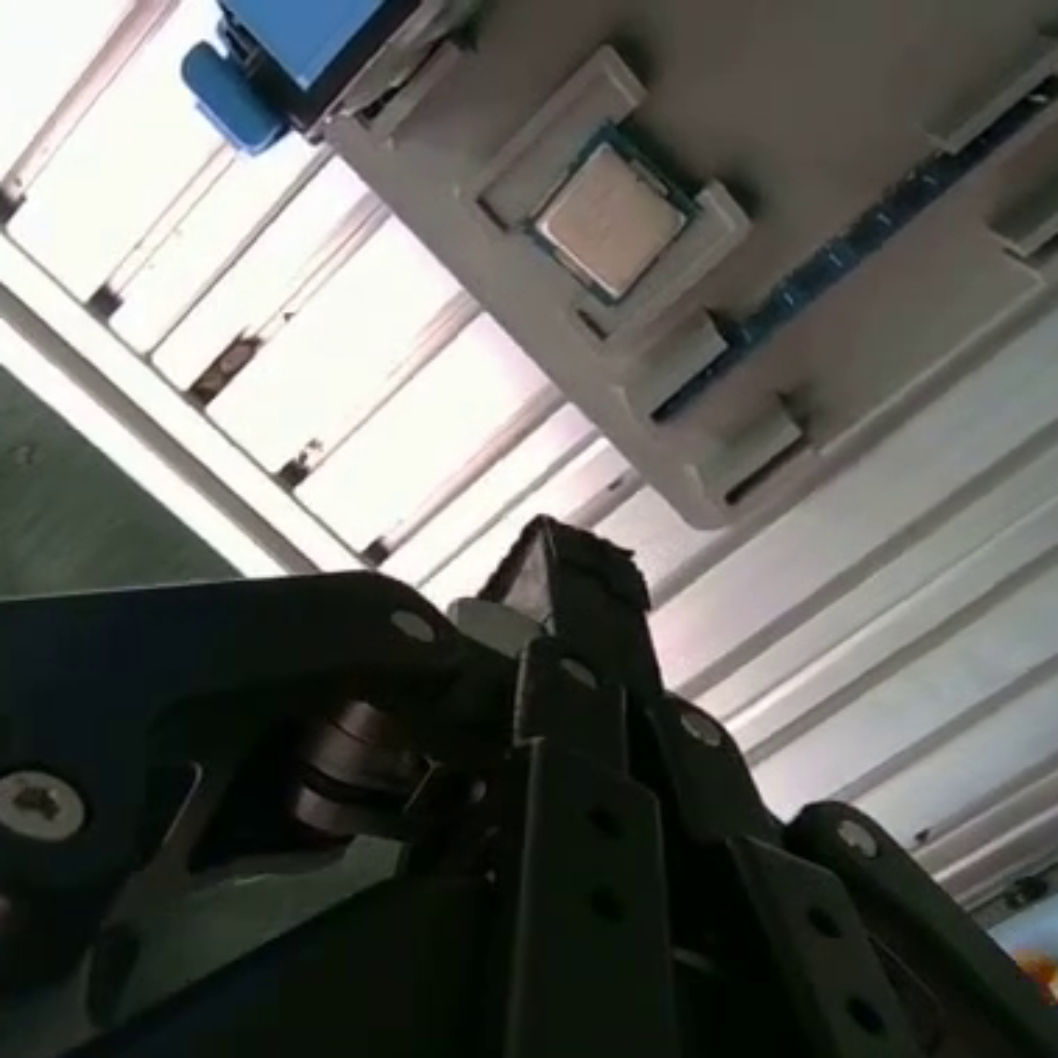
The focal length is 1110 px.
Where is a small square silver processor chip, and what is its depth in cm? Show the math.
Position in the image: (609, 221)
Edges: (570, 267), (649, 177)
Size in pixels = √((649 - 570)² + (267 - 177)²) = 120 px
Real size ≈ 3.2 cm
Distance from the camera = focal length · real size / size in pixels = 1110 · 3.2 / 120 = 29.6 cm
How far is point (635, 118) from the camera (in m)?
0.310
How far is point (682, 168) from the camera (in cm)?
31.7
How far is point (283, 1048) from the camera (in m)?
0.068
